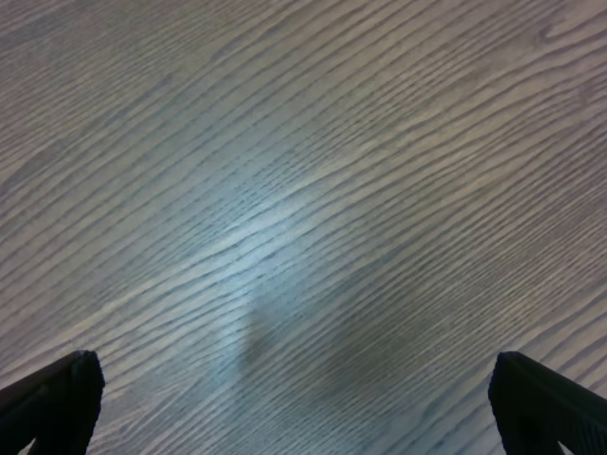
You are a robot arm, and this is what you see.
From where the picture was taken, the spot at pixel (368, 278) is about twenty-seven centimetres away.
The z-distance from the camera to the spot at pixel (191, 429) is twenty-six centimetres.
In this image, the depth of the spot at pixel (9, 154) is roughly twenty-eight centimetres.
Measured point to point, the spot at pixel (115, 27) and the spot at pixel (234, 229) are eighteen centimetres apart.
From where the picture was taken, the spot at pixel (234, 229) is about twenty-eight centimetres away.
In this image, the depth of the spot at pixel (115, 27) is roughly thirty centimetres.
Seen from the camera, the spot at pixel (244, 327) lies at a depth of twenty-seven centimetres.
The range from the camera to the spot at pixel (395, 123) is twenty-nine centimetres.
